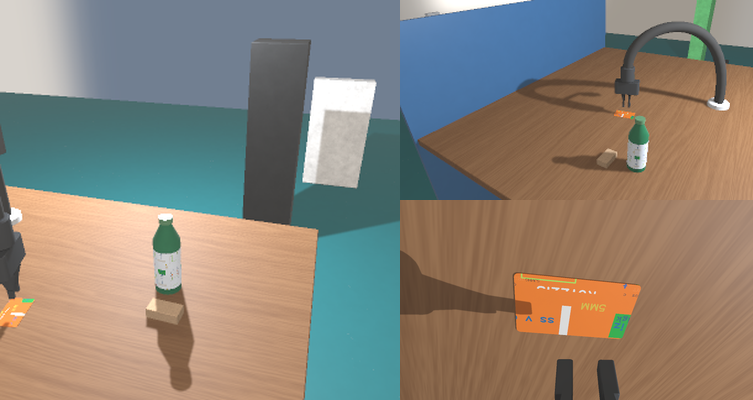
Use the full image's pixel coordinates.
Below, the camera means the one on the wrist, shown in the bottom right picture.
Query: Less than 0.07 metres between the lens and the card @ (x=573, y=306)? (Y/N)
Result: N
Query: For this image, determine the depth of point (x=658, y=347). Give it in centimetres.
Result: 19.0 centimetres
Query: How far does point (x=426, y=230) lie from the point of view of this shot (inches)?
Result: 4.8 inches
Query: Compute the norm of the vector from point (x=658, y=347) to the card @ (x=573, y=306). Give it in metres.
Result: 0.088 metres
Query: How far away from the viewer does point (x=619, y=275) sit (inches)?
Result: 5.7 inches
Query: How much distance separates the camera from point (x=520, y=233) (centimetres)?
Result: 12.5 centimetres
